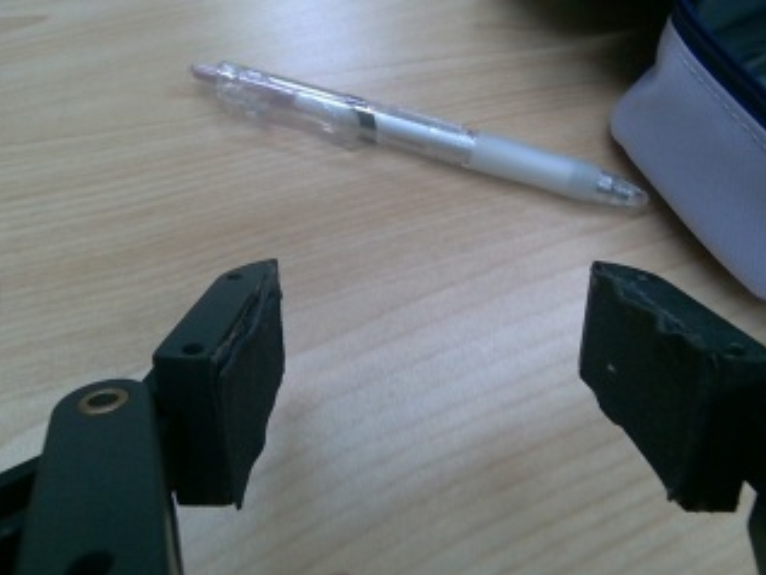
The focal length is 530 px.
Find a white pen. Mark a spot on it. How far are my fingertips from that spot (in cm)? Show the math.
Where the fingertips would meet: pixel (428, 299), depth ~ 11.2 cm
White pen: pixel (259, 95), depth ~ 16.5 cm
Ahead = object depth - fingertip depth = 16.5 - 11.2 = 5.3 cm
Right of the fingertips ~ -4.8 cm
Down from the fingertips ~ -6.4 cm
Total distance = sqrt(ahead**2 + right**2 + down**2) = sqrt(5.3**2 + (-4.8)**2 + (-6.4)**2) = 9.6 cm
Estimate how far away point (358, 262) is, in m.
0.15
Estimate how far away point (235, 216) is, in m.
0.15
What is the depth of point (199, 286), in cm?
14.1
